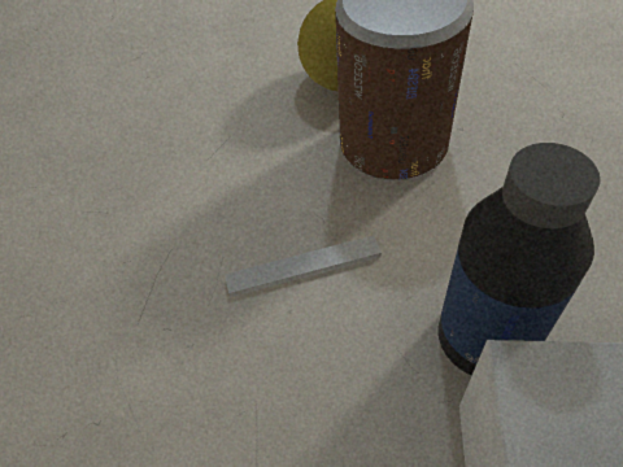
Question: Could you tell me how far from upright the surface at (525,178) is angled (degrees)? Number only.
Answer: 90

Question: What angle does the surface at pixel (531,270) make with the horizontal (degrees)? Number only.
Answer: 64

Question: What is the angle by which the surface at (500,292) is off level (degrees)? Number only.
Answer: 90

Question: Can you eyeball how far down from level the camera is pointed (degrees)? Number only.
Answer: 54

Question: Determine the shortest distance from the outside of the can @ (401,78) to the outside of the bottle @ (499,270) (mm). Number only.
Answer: 88

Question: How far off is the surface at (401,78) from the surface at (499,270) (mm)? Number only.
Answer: 130

